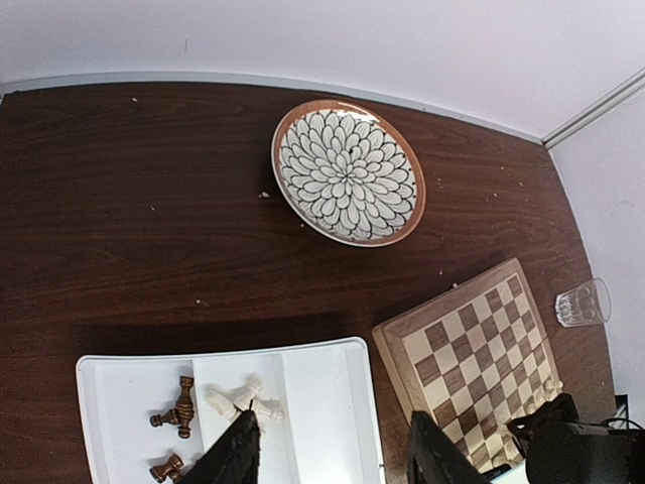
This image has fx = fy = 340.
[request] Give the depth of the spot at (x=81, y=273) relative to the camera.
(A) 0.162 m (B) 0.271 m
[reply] (B)
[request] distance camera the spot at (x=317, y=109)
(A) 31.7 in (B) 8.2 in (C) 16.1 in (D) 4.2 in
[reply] (C)
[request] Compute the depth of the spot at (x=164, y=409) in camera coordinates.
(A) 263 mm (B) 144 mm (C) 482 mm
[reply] (A)
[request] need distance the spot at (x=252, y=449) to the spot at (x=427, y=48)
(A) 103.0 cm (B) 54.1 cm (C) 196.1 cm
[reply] (B)
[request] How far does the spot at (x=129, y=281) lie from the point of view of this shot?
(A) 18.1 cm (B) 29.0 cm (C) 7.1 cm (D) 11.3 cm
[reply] (B)
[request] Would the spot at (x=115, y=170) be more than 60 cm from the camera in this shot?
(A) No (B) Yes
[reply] (A)
